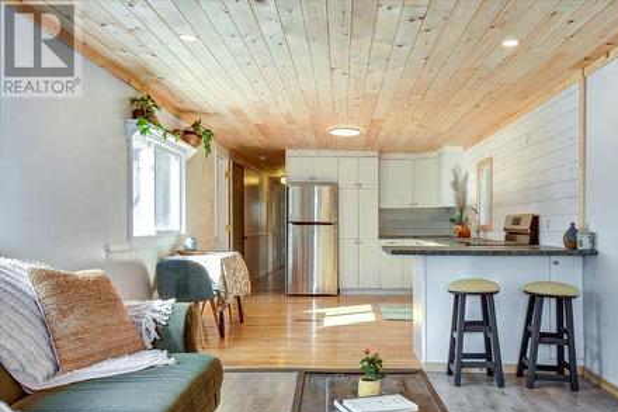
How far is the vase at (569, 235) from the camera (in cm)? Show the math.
Edges: (571, 221), (570, 250)
Real size ~ 20.8 cm
Size in pixels = sqrt((571 - 570)**2 + (250 - 221)**2) = 29 px
Focal length ~ 510 px
Depth = focal length * real size / size in pixels = 510 * 20.8 / 29 = 365.8 cm
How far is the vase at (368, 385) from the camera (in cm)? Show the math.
Edges: (357, 387), (381, 387)
Real size ~ 9.3 cm
Size in pixels = 381 - 357 = 24 px
Depth = focal length * real size / size in pixels = 510 * 9.3 / 24 = 197.6 cm
